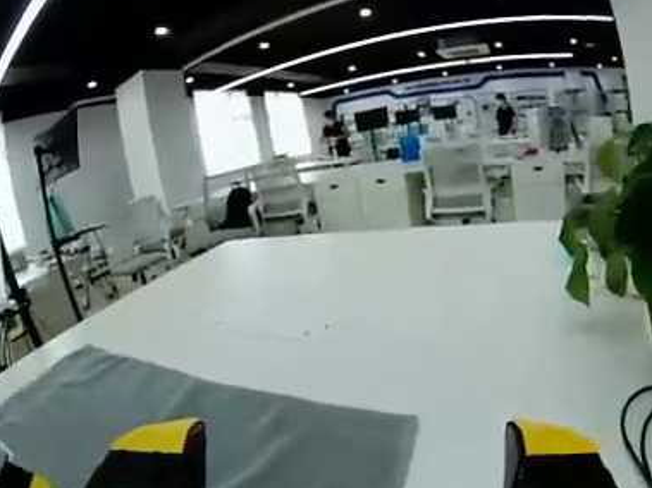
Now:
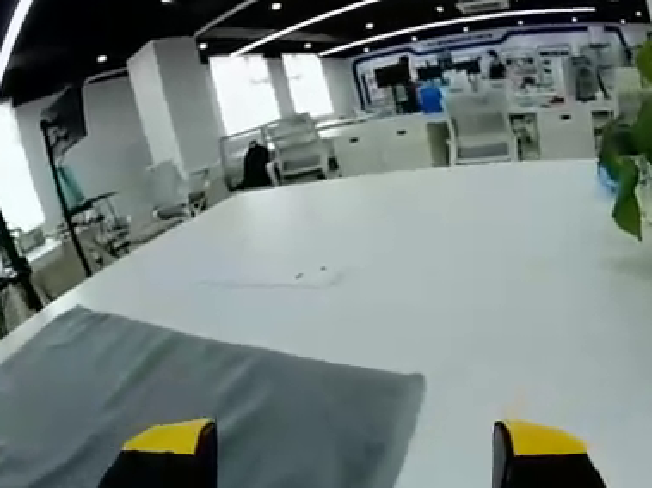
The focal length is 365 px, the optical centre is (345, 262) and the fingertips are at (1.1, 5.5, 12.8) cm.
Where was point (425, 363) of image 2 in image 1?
[416, 405]
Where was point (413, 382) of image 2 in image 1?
[408, 422]
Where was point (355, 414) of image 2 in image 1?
[360, 451]
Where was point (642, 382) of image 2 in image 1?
[580, 417]
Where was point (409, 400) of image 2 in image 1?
[405, 438]
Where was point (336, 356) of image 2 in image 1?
[344, 402]
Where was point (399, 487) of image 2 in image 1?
out of view
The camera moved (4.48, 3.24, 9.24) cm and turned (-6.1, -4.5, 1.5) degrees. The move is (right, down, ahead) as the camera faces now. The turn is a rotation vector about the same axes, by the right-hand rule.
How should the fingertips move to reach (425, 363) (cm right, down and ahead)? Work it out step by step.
In image 1: (416, 405)
Lens distortion: too large to triangulate
Depth by eye ≈ 28.7 cm
Right of the camera ≈ 6.6 cm
Down from the camera ≈ 8.4 cm
From the fingertips = (right, down, depth) − fingertips = (6.6, 8.4, 28.7) − (1.1, 5.5, 12.8) = (5.5, 2.9, 15.9) cm
Would the fingertips close on that exact spot? no
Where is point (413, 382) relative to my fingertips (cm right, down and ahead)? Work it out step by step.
In image 1: (408, 422)
Lens distortion: too large to triangulate
Depth by eye ≈ 27.1 cm
Right of the camera ≈ 5.4 cm
Down from the camera ≈ 9.4 cm
From the fingertips = (right, down, depth) − fingertips = (5.4, 9.4, 27.1) − (1.1, 5.5, 12.8) = (4.3, 3.9, 14.3) cm
Would the fingertips close on that exact spot? no
